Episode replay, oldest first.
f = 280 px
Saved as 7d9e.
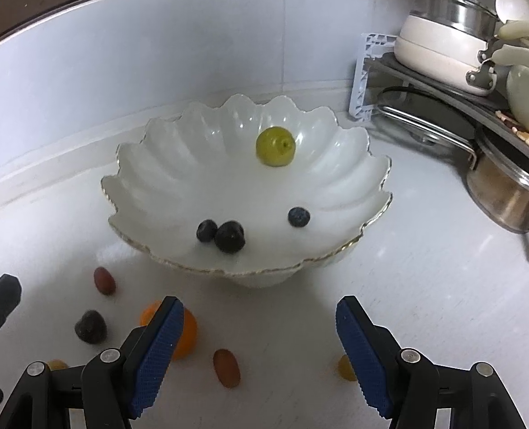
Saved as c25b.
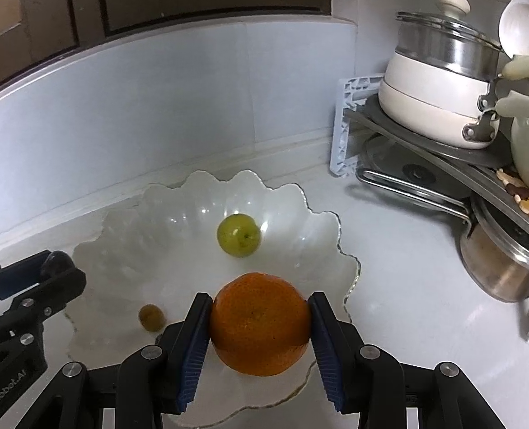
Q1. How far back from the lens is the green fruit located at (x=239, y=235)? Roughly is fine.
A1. In this image, the depth of the green fruit located at (x=239, y=235) is roughly 0.30 m.

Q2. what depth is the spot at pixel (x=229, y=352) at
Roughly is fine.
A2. Looking through the camera, the spot at pixel (x=229, y=352) is about 0.10 m away.

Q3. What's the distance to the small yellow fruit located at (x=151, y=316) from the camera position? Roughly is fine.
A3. Measured from the camera, the small yellow fruit located at (x=151, y=316) is 0.24 m away.

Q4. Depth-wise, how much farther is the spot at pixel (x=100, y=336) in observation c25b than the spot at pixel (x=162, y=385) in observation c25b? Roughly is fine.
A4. The depth gap between the spot at pixel (x=162, y=385) in observation c25b and the farther spot at pixel (x=100, y=336) in observation c25b is 0.14 m.

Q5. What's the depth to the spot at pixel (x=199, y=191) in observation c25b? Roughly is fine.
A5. The spot at pixel (x=199, y=191) in observation c25b sits 0.34 m from the camera.

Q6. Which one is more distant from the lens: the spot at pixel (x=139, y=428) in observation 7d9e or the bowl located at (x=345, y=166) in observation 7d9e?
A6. Of the spot at pixel (x=139, y=428) in observation 7d9e and the bowl located at (x=345, y=166) in observation 7d9e, the one with the larger depth is the bowl located at (x=345, y=166) in observation 7d9e.

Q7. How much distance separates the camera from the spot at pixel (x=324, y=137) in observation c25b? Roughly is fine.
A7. The camera sees the spot at pixel (x=324, y=137) in observation c25b at a depth of 0.46 m.

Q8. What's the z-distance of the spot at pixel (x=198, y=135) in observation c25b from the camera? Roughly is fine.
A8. The distance between the camera and the spot at pixel (x=198, y=135) in observation c25b comes out to 0.37 m.

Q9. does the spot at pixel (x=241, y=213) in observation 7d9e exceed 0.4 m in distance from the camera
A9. no

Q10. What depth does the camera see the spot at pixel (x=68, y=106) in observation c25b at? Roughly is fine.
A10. The distance between the camera and the spot at pixel (x=68, y=106) in observation c25b comes out to 0.26 m.

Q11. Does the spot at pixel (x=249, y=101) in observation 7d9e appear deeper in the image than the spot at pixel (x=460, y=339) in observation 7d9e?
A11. yes

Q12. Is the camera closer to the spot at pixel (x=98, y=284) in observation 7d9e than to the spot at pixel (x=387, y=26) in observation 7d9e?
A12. yes

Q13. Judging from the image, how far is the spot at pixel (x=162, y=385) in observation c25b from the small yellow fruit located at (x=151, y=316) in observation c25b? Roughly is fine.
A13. Between the spot at pixel (x=162, y=385) in observation c25b and the small yellow fruit located at (x=151, y=316) in observation c25b, the distance is 0.20 m.

